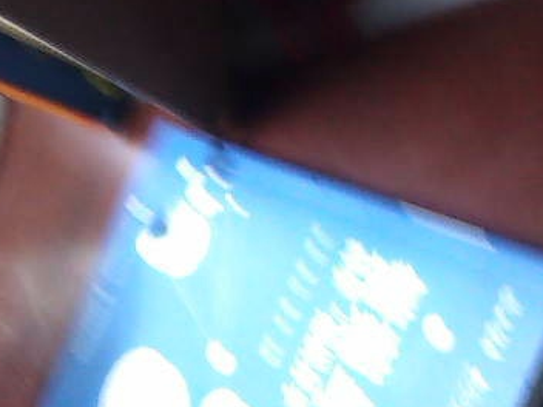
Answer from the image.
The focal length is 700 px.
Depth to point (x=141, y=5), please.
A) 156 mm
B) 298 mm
B
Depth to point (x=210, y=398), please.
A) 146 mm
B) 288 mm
B
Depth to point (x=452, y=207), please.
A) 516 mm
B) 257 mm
B
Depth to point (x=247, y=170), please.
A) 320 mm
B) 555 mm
A
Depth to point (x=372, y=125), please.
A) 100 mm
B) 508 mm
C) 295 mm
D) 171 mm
C
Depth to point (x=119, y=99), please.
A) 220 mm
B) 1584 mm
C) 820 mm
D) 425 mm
D
